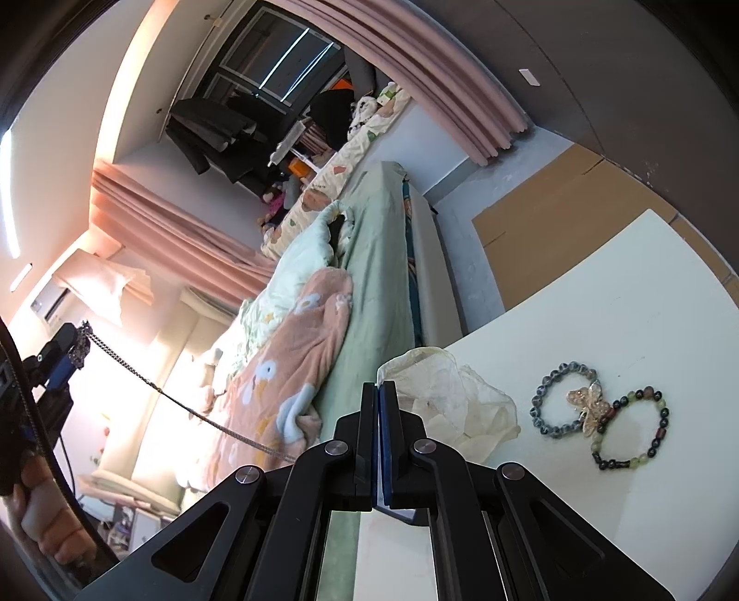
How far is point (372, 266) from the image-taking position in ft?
2.29

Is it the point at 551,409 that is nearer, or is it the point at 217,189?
the point at 551,409

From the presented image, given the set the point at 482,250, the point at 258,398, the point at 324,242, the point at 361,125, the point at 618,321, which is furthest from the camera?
the point at 361,125

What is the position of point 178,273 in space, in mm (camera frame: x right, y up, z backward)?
(-1612, 375, -1933)

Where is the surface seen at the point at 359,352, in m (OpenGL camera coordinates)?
(-0.027, -0.062, -0.523)

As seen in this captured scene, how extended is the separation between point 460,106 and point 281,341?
4.393ft

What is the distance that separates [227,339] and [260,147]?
1.63 meters

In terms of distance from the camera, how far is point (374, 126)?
130.4cm

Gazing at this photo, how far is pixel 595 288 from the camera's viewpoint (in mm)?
207

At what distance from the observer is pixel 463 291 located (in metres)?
1.05

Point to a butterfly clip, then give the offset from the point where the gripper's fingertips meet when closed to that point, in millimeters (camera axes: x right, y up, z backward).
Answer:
(589, 407), offset (163, -31, -34)

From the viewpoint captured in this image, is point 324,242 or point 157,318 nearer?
point 324,242

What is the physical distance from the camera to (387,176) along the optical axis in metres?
1.19

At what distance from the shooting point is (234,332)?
1.44m

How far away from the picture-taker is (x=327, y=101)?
4.935 feet

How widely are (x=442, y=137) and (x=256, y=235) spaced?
5.196 feet

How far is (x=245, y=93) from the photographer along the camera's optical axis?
1.84m

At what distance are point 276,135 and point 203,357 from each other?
6.563 ft
